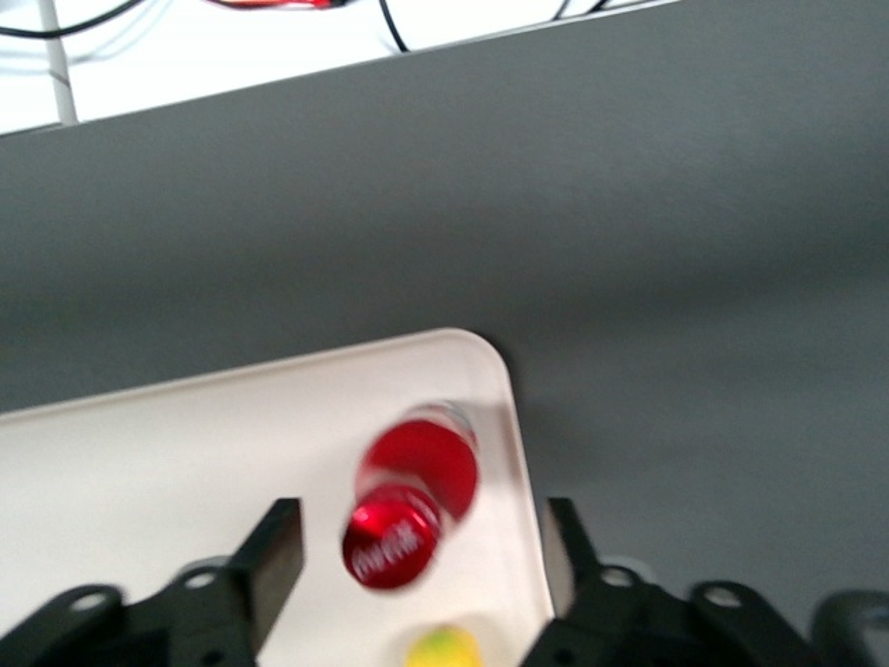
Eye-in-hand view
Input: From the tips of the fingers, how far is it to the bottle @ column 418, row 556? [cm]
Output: The gap is 3.6 centimeters.
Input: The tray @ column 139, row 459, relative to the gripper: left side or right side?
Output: I'm going with left.
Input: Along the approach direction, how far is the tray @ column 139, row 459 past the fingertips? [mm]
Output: 162 millimeters.
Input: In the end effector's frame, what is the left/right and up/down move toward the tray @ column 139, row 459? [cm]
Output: The gripper should go 18.0 centimeters to the left and 4.4 centimeters down.
